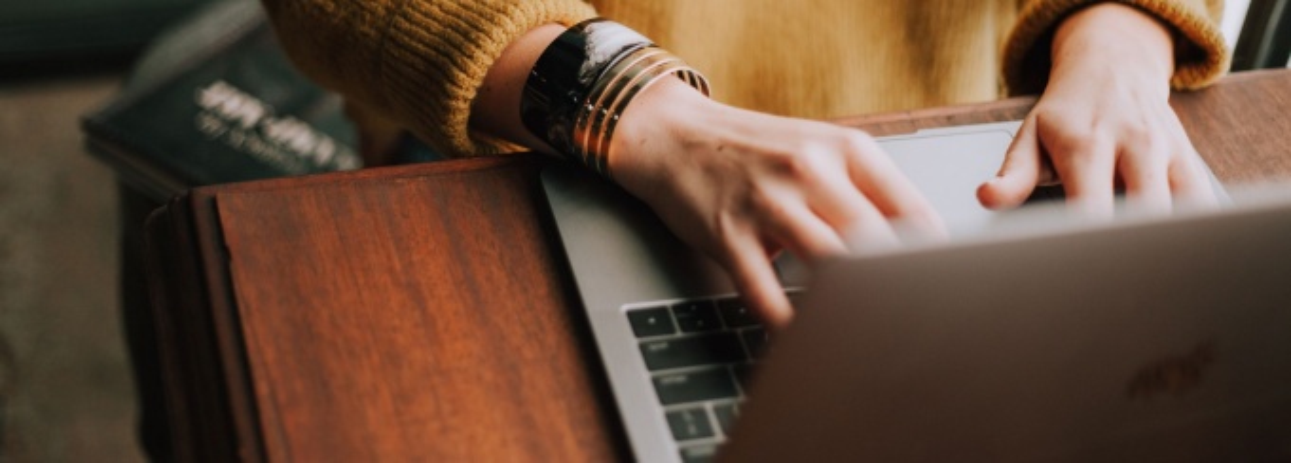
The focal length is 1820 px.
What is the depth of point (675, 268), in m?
0.717
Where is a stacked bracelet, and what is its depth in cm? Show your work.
Position in the image: (594, 88)
Edges: (529, 129), (654, 46)
Span in the image = √((654 - 529)² + (129 - 46)²) = 150 px
Actual span ≈ 6.3 cm
Depth = focal length · actual span / span in the image = 1820 · 6.3 / 150 = 76.4 cm
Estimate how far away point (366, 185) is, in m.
0.731
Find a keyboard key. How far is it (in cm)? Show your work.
Position in the image: (692, 351)
Edges: (641, 355), (742, 348)
Span in the image = √((742 - 641)² + (355 - 348)²) = 101 px
Actual span ≈ 3.8 cm
Depth = focal length · actual span / span in the image = 1820 · 3.8 / 101 = 68.5 cm
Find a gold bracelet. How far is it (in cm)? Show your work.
Position in the image: (620, 97)
Edges: (575, 148), (672, 54)
Span in the image = √((672 - 575)² + (148 - 54)²) = 135 px
Actual span ≈ 5.6 cm
Depth = focal length · actual span / span in the image = 1820 · 5.6 / 135 = 75.5 cm
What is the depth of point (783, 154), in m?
0.716
